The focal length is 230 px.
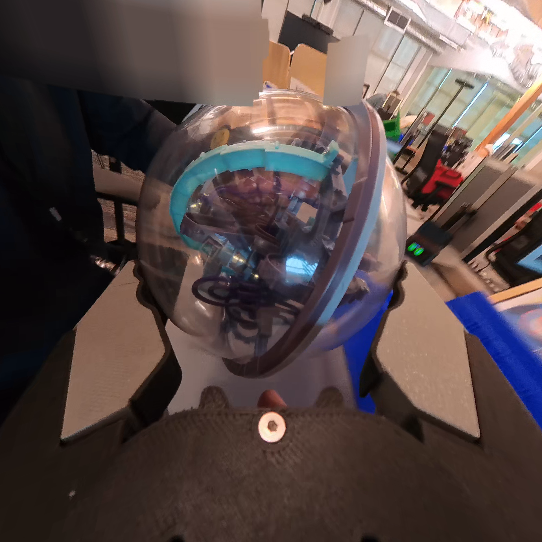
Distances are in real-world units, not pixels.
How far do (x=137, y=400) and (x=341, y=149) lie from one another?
0.353 ft

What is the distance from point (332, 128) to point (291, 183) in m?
0.029

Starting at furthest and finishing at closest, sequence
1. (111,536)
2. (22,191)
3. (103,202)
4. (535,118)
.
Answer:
(535,118)
(103,202)
(22,191)
(111,536)

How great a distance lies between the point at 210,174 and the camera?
98 mm

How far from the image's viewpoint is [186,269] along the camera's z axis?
0.333 feet

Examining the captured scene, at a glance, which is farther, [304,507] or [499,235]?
[499,235]

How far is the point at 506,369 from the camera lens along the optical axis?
28.9 cm

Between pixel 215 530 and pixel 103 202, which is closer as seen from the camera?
pixel 215 530

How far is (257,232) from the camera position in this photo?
95mm

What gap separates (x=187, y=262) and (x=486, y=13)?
27.218 ft

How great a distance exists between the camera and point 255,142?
3.75 inches

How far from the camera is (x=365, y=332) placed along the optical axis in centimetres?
26.4

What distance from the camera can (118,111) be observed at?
0.322 metres

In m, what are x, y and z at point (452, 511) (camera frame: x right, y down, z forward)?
(0.031, 0.041, 0.039)

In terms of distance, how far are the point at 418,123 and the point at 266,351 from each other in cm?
220.4

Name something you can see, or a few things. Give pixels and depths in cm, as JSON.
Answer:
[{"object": "maze ball", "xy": [264, 228], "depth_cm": 9.4}]

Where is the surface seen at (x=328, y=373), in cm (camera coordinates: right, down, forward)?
(7.0, 12.5, 27.8)

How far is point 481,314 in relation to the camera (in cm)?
33.4
